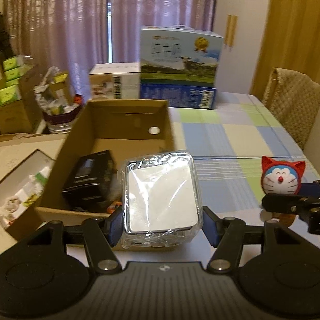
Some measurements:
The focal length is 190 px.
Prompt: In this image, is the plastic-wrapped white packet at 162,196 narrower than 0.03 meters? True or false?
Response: false

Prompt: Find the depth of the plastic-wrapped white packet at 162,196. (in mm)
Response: About 144 millimeters from the camera.

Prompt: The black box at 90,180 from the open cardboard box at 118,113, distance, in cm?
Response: Around 22.7 centimeters, point to point.

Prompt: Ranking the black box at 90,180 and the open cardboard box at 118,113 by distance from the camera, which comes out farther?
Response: The open cardboard box is the farther one.

